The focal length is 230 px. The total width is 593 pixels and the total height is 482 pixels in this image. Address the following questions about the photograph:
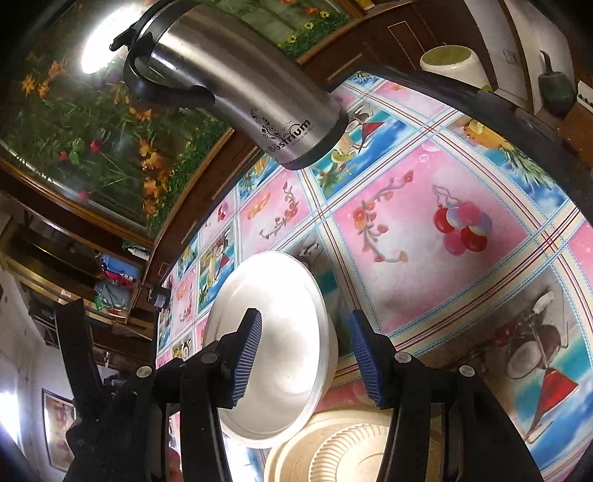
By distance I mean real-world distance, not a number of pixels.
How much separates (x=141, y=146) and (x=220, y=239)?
1002mm

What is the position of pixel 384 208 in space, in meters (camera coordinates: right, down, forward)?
(0.070, -0.040, 0.184)

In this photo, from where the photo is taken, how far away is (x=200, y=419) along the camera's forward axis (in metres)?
0.046

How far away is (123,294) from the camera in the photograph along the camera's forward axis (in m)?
1.471

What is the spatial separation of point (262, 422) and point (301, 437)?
44 millimetres

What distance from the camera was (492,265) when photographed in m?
0.107

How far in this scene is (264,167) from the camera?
388mm

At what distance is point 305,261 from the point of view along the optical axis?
22.8 centimetres

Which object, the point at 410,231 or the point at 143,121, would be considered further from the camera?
the point at 143,121

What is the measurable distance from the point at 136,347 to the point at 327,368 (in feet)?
13.826

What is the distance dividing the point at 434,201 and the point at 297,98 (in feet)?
0.625

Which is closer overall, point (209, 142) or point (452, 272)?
point (452, 272)

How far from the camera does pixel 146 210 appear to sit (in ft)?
3.878

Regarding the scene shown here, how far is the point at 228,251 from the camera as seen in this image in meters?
0.357

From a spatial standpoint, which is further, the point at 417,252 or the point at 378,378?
the point at 417,252

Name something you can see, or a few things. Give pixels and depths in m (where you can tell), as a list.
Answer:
- white bowl (274, 315)
- flask (237, 92): 0.197 m
- ribbed beige bowl (355, 448): 0.117 m

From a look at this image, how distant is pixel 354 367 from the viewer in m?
0.149

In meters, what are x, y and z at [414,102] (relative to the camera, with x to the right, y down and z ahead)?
(0.131, -0.178, 0.198)
